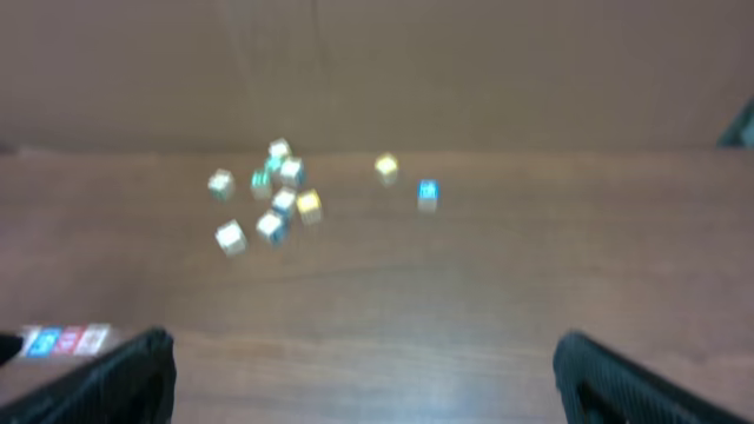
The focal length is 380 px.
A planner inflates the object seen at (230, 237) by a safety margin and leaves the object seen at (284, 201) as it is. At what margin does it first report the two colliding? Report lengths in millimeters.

approximately 59 mm

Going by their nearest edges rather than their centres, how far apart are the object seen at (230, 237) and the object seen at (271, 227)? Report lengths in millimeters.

approximately 21 mm

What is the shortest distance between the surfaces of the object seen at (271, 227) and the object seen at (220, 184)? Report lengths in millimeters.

approximately 116 mm

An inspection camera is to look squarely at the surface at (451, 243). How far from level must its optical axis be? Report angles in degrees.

approximately 90°

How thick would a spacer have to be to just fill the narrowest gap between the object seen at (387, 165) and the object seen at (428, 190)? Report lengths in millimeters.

approximately 44 mm

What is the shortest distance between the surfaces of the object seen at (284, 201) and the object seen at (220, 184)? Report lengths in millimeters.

approximately 86 mm

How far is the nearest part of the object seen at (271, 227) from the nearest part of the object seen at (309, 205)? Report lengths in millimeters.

approximately 27 mm

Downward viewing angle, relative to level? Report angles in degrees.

approximately 48°

